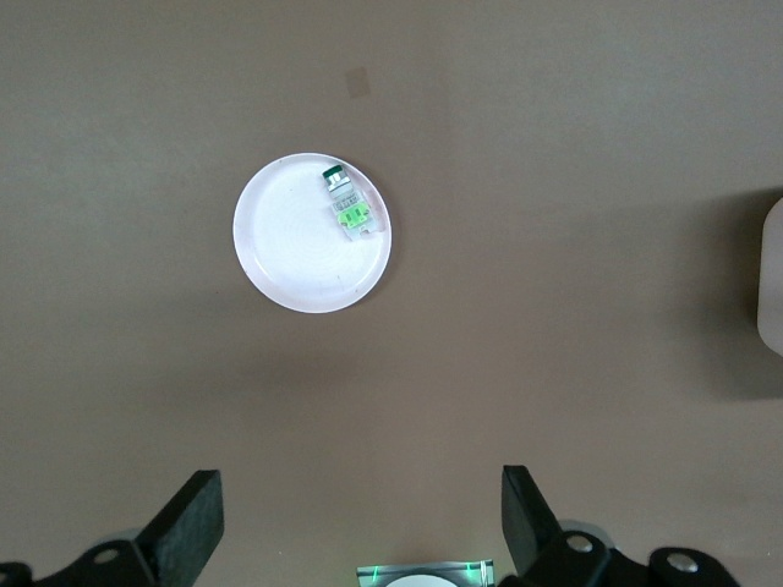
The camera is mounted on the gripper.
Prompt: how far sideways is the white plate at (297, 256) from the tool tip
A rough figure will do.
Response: 0.11 m to the left, roughly.

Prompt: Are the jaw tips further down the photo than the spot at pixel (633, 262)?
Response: Yes.

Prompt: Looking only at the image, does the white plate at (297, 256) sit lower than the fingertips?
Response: No.

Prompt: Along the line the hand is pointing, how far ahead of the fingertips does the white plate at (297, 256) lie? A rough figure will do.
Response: 0.41 m in the pointing direction.

